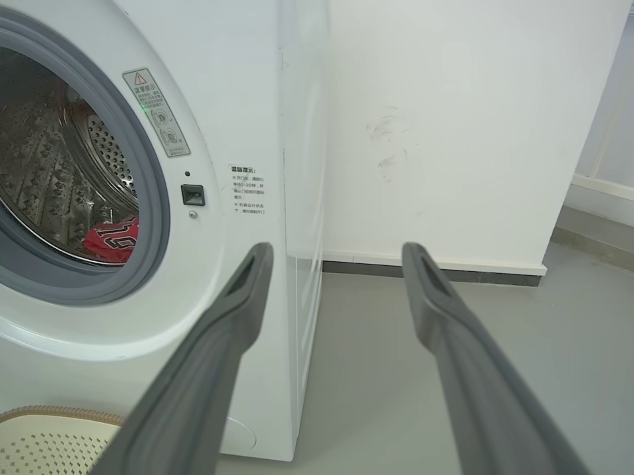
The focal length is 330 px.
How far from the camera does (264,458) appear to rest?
552mm

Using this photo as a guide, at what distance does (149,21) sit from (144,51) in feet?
0.106

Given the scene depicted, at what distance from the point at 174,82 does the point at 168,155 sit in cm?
7.6

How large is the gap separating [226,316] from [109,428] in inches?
21.31

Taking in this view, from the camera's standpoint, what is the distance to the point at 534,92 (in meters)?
0.777

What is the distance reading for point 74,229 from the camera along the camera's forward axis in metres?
0.684

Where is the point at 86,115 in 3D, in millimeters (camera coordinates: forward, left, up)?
(739, 517, 273)

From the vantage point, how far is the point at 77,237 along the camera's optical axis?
67.4 cm

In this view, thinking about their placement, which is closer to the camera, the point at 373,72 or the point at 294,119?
the point at 294,119

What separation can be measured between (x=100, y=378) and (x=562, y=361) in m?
0.948

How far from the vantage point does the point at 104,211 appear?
760mm

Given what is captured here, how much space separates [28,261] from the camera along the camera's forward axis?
46.8 cm

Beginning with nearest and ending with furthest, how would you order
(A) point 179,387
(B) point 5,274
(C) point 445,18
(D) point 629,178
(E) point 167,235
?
(A) point 179,387 → (E) point 167,235 → (B) point 5,274 → (C) point 445,18 → (D) point 629,178

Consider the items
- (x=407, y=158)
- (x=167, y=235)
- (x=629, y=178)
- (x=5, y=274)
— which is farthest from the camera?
(x=629, y=178)

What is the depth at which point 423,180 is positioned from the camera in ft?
3.013

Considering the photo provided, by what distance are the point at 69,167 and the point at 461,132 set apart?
0.943 meters

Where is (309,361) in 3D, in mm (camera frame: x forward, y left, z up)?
(748, 17, -283)

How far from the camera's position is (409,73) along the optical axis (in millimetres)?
801

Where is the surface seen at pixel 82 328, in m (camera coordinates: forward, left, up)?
(0.470, 0.330, -0.129)

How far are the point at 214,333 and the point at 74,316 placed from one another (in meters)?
0.501

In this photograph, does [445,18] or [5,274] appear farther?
[445,18]

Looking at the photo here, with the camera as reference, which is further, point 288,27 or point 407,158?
point 407,158

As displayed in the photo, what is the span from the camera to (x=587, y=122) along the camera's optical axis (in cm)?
78.7
